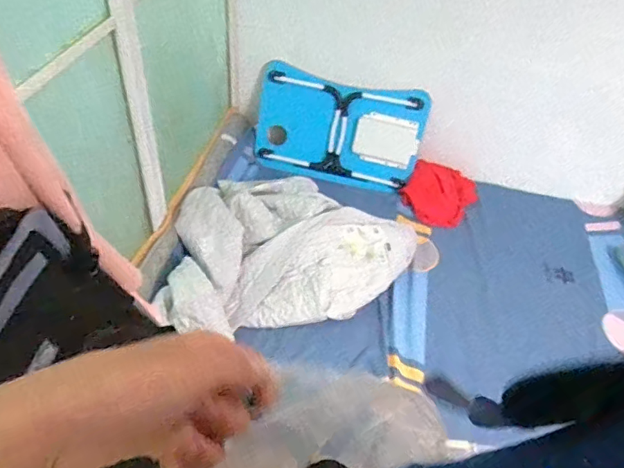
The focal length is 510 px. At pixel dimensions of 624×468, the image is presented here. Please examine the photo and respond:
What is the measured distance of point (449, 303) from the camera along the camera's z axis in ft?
5.27

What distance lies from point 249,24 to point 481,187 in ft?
3.39

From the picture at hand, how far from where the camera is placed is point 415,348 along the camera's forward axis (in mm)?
1476

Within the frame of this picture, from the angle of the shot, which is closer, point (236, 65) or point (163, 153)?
point (163, 153)

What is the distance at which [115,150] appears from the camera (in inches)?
45.81

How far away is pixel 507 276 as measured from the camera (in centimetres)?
171.3

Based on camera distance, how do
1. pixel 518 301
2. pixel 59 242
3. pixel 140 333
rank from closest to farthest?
pixel 59 242
pixel 140 333
pixel 518 301

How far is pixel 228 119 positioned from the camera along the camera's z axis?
6.129 feet

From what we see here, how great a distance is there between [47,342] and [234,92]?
141.4 centimetres

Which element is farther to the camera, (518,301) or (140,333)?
(518,301)

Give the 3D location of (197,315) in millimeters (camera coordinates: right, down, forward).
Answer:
(-280, 200, 1244)

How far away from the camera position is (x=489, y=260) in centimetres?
173.9

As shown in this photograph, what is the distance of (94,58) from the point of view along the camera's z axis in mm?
1030

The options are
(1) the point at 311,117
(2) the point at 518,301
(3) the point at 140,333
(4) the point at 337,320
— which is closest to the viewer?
(3) the point at 140,333

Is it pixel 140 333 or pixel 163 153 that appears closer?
pixel 140 333

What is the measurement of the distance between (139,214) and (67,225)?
65.0cm

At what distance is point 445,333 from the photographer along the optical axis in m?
1.53

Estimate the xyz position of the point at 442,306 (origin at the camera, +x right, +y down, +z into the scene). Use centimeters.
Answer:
(40.9, 22.6, 159.4)

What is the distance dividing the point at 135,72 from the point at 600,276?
5.099ft

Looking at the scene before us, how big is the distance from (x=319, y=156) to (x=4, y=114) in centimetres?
143.3

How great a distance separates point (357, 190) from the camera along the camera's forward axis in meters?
1.95

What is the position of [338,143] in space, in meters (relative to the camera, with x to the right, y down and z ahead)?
(0.101, -0.338, 1.905)

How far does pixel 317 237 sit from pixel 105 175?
0.64 m
